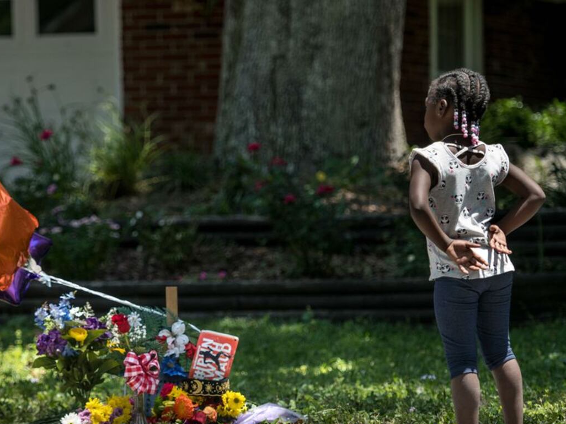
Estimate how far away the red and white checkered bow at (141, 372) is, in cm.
999.2
